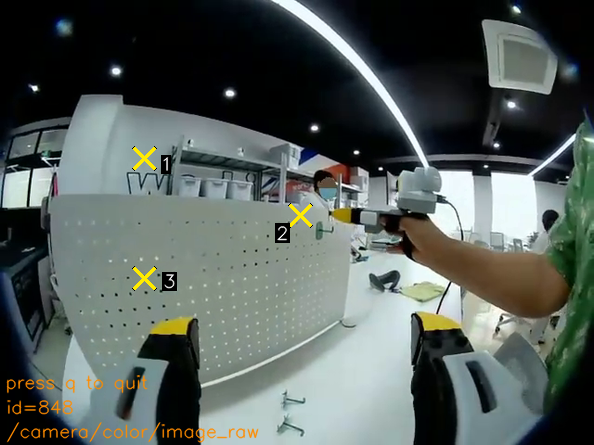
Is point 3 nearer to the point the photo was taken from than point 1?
Yes
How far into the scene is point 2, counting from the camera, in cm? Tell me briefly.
That's 43 cm.
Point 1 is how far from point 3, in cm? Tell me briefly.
Around 256 cm, point to point.
